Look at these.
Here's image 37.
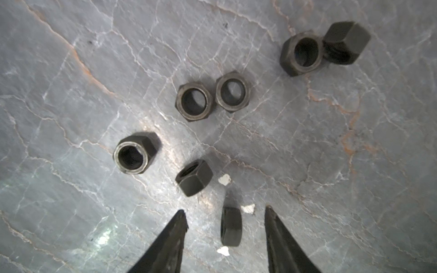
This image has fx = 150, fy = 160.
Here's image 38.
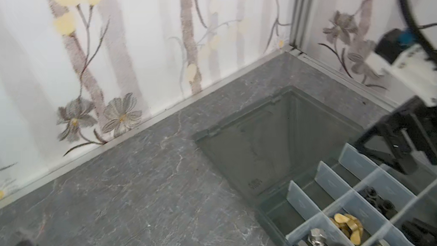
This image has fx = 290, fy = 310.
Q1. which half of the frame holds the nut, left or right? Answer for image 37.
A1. right

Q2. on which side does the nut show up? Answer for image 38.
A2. right

